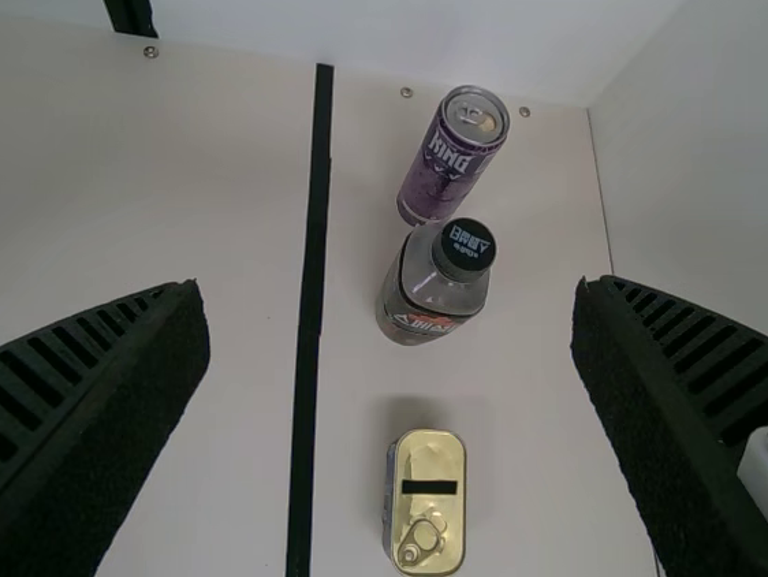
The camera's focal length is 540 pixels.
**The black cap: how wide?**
approx. 0.038 m

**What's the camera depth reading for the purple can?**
approx. 0.401 m

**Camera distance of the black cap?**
approx. 0.347 m

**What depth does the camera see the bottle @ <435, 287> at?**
approx. 0.366 m

